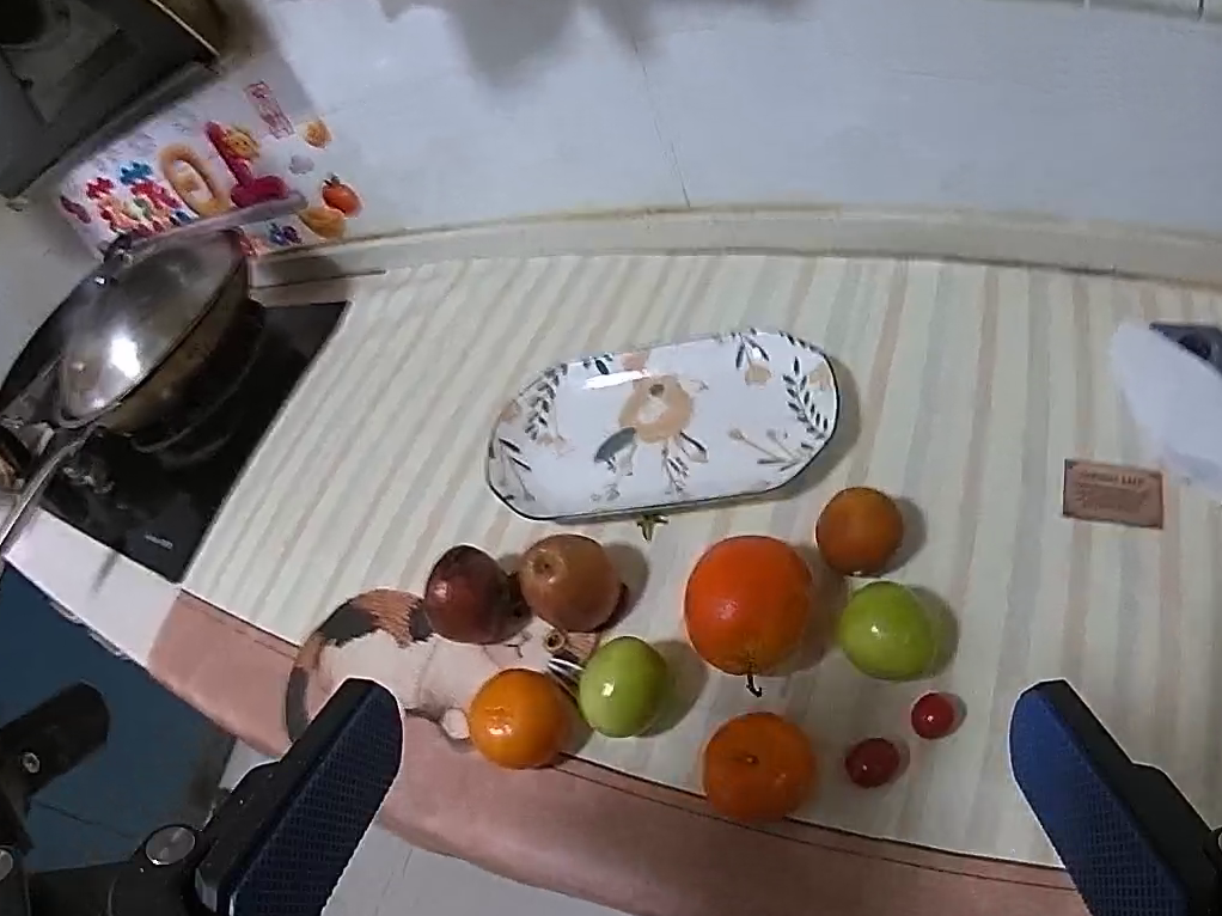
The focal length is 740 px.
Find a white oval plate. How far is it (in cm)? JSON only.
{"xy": [725, 415], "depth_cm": 55.7}
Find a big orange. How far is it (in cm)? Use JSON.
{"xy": [519, 712], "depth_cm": 41.5}
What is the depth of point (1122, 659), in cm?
38.4
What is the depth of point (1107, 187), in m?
0.504
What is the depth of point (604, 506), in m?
0.525
